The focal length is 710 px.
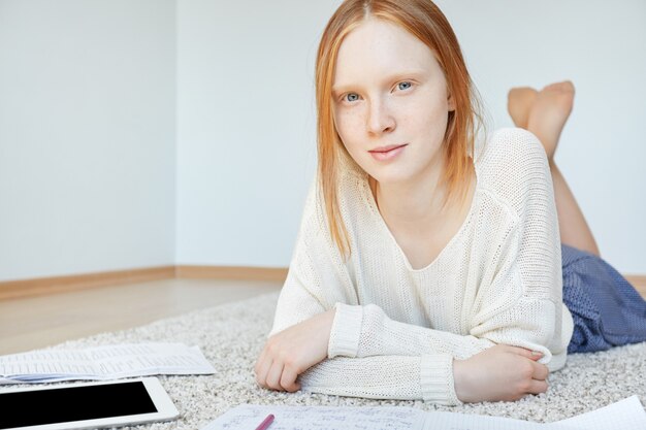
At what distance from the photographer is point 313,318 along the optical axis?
1.08 m

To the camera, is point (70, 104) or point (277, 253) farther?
point (277, 253)

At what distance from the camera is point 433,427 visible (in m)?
0.82

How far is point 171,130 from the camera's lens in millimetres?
3562

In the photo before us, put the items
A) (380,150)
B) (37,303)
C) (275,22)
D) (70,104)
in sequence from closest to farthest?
(380,150), (37,303), (70,104), (275,22)

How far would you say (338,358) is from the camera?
1070mm

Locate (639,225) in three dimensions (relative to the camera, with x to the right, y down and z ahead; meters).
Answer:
(1.32, 0.04, 2.99)

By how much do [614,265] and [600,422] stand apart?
2.34 metres

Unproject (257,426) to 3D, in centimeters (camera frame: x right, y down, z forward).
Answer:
(-8, 24, 82)

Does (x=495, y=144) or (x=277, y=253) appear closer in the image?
(x=495, y=144)

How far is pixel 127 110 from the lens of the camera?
3191mm

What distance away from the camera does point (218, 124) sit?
11.6 ft

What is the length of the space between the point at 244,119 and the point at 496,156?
2505mm

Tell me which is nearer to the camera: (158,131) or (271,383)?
(271,383)

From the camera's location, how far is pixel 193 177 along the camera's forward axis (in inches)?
142

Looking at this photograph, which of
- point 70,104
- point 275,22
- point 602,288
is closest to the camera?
point 602,288

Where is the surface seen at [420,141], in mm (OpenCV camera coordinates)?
(139, -104, 1017)

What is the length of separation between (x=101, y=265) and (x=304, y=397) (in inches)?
85.8

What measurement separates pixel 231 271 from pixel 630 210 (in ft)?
6.05

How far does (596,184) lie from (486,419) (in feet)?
7.86

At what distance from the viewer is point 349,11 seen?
1.03m

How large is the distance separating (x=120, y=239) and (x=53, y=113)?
0.69 metres

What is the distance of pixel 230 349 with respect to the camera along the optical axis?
1.49m
